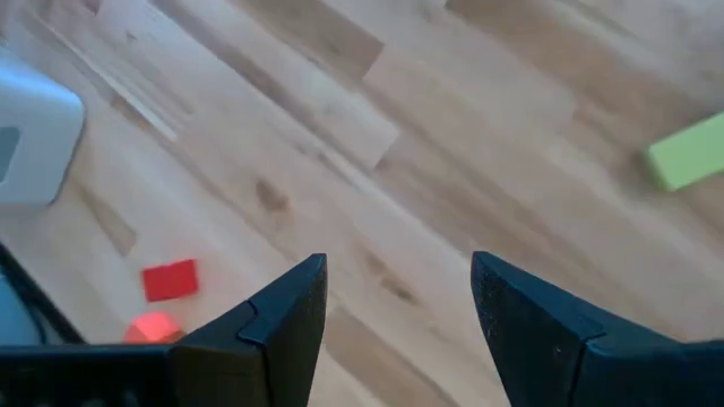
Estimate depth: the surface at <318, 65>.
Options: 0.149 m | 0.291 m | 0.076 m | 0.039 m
0.291 m
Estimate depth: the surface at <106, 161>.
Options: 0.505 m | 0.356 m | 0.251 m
0.356 m
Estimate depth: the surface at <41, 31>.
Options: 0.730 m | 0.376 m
0.376 m
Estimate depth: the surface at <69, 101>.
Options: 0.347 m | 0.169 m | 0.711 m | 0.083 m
0.347 m
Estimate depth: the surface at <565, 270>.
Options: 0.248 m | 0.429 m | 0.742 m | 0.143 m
0.248 m
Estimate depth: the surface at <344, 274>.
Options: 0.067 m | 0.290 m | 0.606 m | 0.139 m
0.290 m
